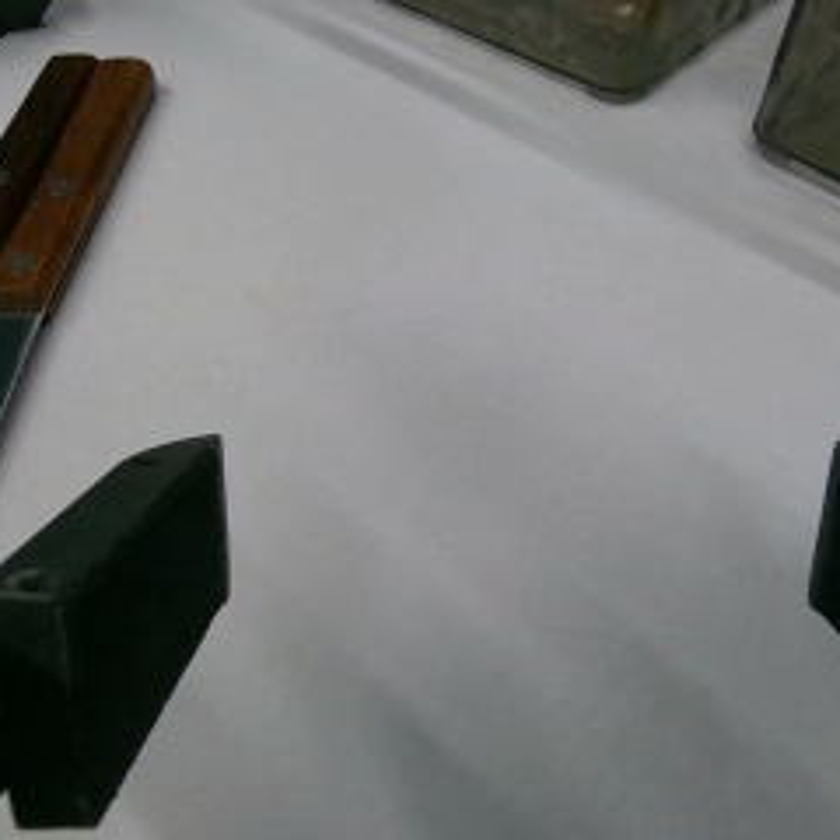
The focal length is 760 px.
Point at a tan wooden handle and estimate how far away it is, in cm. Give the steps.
Location: (40, 253)
Edges: (47, 174), (103, 203)
Span in pixels = sqrt((103 - 47)^2 + (203 - 174)^2) = 63 px
True span ≈ 1.5 cm
Distance = focal length * true span / span in pixels = 760 * 1.5 / 63 = 18.1 cm
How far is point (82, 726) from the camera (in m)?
0.06
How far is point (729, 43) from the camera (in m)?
0.23
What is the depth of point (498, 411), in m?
0.15
